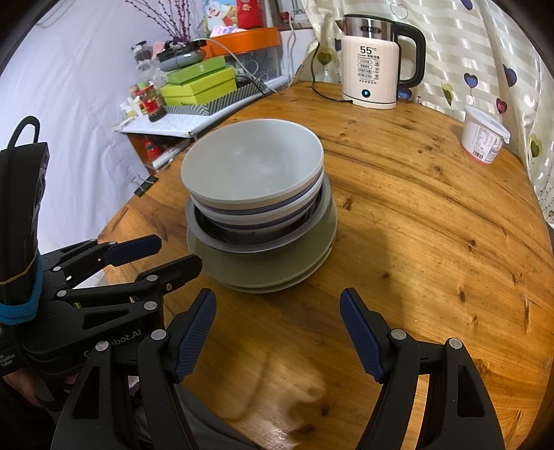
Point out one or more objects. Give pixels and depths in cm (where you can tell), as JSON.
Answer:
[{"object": "white lidded tub", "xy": [483, 138]}, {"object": "dark grey-rimmed dish", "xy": [208, 235], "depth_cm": 15.6}, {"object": "cream electric kettle", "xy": [374, 66], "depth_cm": 31.3}, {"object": "pale grey bowl", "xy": [253, 163], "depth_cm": 18.3}]

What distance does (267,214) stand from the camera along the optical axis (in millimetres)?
134

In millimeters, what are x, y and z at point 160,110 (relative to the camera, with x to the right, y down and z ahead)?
(-411, -437, 576)

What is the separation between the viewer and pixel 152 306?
87 mm

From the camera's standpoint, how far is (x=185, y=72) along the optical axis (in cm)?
41.6

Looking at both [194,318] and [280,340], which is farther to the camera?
[280,340]

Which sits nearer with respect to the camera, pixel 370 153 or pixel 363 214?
pixel 363 214

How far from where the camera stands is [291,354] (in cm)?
15.7

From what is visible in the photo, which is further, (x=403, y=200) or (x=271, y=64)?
(x=271, y=64)

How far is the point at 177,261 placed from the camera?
0.136 m

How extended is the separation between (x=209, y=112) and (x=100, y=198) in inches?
34.49

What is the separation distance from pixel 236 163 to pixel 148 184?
0.256 metres

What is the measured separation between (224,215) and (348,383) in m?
0.160

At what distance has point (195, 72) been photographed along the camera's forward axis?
1.407 feet

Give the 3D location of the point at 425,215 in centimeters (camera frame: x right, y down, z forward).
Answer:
(18.0, -2.4, 21.3)

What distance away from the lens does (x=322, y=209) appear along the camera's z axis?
15.8 centimetres

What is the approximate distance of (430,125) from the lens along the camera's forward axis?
344 millimetres

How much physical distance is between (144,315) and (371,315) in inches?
4.07
